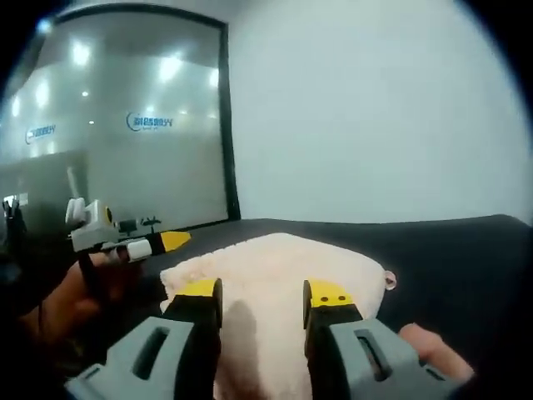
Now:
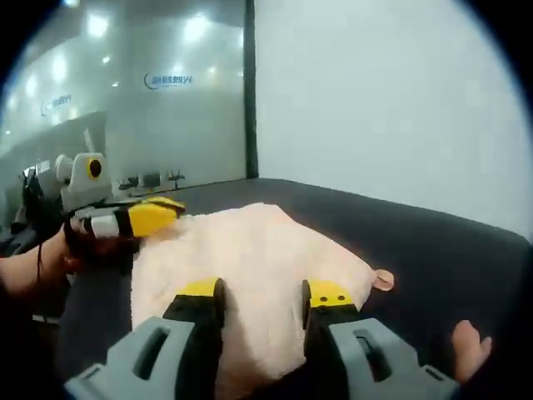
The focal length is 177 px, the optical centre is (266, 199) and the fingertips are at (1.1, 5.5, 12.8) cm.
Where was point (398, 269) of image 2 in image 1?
[400, 268]
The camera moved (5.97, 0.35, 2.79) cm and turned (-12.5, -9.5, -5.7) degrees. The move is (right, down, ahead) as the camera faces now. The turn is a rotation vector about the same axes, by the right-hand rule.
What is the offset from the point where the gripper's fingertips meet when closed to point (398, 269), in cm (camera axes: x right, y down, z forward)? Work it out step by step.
Same point in image 1: (400, 268)
Lens distortion: too large to triangulate
Depth ≈ 14.5 cm
Right of the camera ≈ 14.8 cm
Down from the camera ≈ 7.8 cm
Offset = (right, down, depth) − fingertips = (14.8, 7.8, 14.5) − (1.1, 5.5, 12.8) = (13.7, 2.3, 1.7) cm
Between the fingers? no
